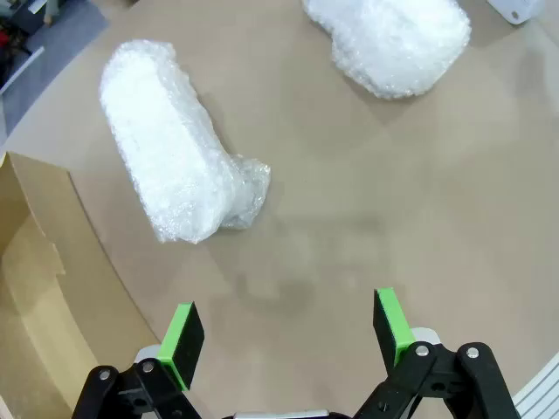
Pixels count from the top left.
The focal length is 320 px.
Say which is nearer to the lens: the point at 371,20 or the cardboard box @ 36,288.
The point at 371,20, I think.
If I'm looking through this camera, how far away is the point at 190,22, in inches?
Estimated at 11.3 inches.
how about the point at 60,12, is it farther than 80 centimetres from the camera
Yes
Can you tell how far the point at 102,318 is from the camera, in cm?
Looks like 21.1 centimetres.
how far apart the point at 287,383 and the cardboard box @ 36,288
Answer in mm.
301 millimetres or so.
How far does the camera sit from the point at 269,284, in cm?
24.8 centimetres from the camera.
